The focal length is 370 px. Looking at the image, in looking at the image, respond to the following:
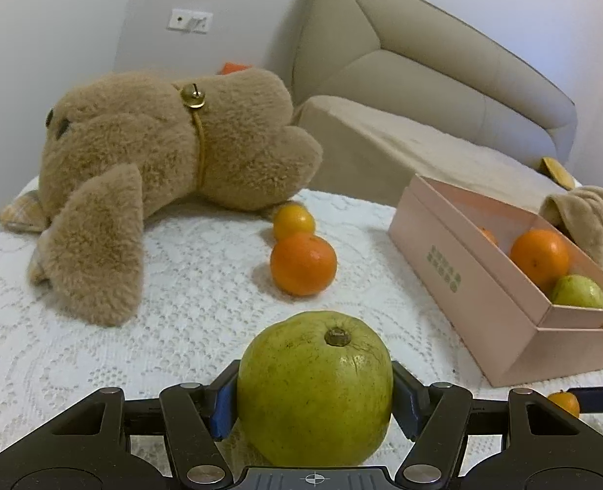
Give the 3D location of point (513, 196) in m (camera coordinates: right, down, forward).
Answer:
(0.407, -0.102, 0.621)

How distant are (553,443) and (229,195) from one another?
0.268 m

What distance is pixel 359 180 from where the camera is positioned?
0.895m

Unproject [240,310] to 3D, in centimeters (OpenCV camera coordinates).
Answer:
(-3.5, 3.7, 20.5)

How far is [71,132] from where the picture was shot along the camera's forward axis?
0.598 feet

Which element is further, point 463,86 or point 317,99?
point 463,86

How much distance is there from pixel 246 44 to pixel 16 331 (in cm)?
150.4

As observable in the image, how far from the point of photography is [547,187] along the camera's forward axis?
124.5cm

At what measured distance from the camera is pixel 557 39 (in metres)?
1.521

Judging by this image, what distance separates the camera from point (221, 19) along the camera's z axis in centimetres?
127.0

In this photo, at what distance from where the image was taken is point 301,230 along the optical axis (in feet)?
0.890

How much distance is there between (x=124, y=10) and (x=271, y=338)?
158.7cm

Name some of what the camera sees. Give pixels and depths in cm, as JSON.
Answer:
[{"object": "big green guava", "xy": [314, 389], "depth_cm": 9.9}, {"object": "sofa", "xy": [419, 83], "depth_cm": 141.5}, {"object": "brown plush dog", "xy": [155, 162], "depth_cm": 20.5}]

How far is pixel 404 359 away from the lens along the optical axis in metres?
0.204

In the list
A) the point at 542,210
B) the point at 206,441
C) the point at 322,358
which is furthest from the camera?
the point at 542,210

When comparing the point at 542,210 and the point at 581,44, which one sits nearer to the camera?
the point at 542,210

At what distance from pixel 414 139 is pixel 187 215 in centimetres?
75.3

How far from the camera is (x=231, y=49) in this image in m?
1.354
